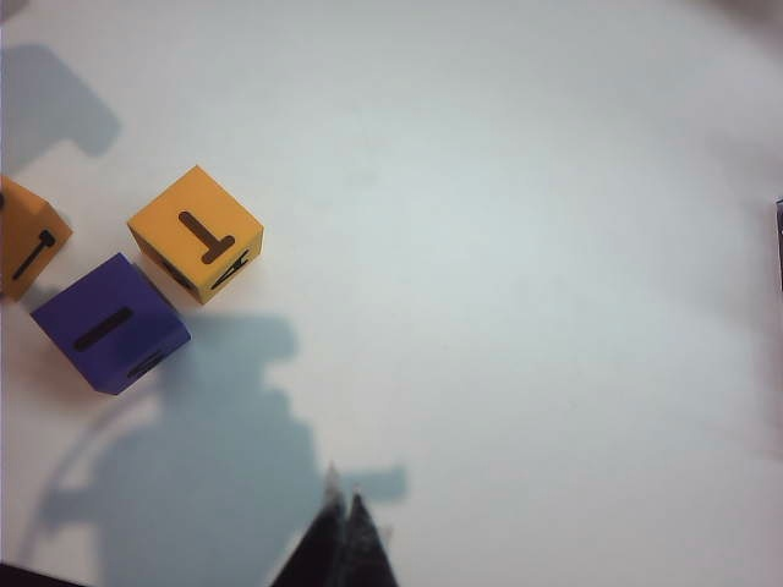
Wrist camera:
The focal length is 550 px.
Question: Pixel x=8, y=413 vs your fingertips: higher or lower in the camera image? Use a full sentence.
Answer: Pixel x=8, y=413 is higher in the camera image.

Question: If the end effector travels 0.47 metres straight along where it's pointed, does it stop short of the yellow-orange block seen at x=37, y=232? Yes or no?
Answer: No.

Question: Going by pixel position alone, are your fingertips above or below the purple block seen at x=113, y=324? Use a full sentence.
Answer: In the photo, the fingertips are below the purple block seen at x=113, y=324.

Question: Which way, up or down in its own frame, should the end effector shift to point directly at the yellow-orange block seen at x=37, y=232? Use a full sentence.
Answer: In the gripper's frame, the vertical direction toward the yellow-orange block seen at x=37, y=232 is down.

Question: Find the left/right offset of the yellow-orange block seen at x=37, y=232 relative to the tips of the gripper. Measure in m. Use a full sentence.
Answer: Relative to the jaws, the side-to-side position of the yellow-orange block seen at x=37, y=232 is 0.186 metres to the left.

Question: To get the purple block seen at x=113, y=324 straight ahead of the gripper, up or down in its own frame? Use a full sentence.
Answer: For pointing at the purple block seen at x=113, y=324, the required vertical shift in the gripper's own frame is down.

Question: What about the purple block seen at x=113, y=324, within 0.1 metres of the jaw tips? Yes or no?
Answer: No.

